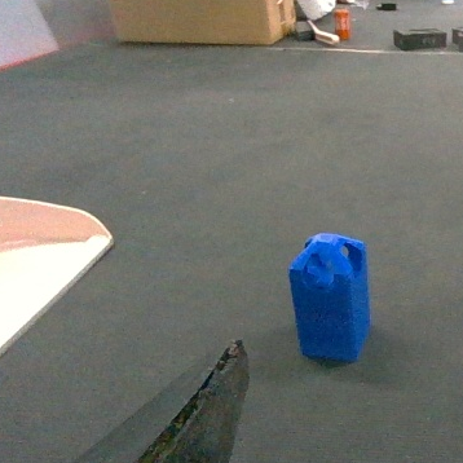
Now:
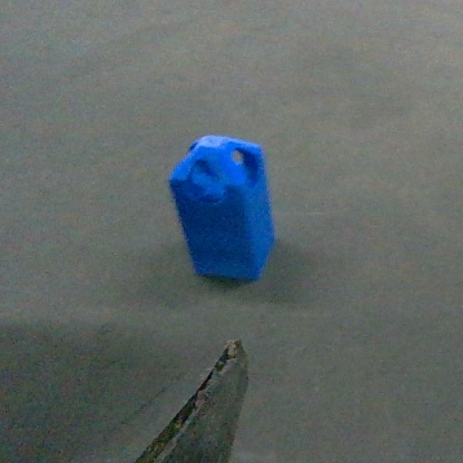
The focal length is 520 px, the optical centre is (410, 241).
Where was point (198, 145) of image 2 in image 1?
[313, 241]
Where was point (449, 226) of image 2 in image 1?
out of view
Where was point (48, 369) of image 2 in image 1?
hidden
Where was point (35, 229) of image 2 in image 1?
[171, 313]
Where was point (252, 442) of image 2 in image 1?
out of view
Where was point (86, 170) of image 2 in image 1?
[212, 264]
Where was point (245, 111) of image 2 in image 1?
[343, 214]
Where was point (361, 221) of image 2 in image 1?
[448, 311]
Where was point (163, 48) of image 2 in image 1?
[275, 162]
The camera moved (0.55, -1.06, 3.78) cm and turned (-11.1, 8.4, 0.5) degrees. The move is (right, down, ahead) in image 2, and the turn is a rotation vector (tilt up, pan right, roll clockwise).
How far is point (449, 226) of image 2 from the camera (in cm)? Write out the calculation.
Match in image 1: out of view, so can't triangulate
Depth ≈ 41.5 cm
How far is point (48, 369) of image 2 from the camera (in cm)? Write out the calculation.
Match in image 1: hidden, so can't triangulate
Depth ≈ 28.9 cm
